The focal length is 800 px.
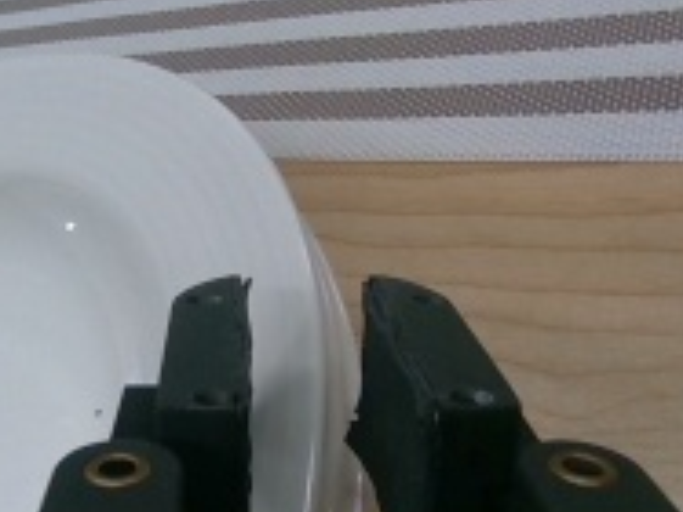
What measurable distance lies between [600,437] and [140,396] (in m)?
0.10

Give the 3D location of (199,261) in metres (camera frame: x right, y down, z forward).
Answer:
(-0.023, 0.001, 0.123)

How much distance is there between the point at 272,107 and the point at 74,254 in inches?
3.55

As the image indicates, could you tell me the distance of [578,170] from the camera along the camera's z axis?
0.19m

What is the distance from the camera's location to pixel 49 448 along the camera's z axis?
0.517ft

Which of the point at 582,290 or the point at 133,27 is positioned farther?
the point at 133,27

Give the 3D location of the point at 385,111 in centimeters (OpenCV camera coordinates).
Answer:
(1.1, -3.8, 21.8)

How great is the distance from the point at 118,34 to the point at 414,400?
0.25 m

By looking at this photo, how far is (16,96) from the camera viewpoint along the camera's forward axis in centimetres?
18.4

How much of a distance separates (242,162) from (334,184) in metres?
0.08

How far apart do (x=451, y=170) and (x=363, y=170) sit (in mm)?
23

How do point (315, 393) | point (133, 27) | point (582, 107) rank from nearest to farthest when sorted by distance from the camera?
point (315, 393) < point (582, 107) < point (133, 27)

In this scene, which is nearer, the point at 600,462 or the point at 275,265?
the point at 600,462

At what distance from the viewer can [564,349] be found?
6.36 inches

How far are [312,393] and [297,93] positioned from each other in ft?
0.51

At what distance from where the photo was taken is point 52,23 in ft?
1.03

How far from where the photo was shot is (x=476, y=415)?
74 mm

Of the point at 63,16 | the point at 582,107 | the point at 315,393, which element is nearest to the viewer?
the point at 315,393

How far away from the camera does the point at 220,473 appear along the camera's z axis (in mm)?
71

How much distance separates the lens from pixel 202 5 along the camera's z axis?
0.925 feet

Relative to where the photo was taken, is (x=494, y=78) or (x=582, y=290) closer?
(x=582, y=290)

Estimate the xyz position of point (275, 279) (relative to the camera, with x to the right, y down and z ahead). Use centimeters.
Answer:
(-0.9, 0.3, 10.6)

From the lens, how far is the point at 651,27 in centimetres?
20.5
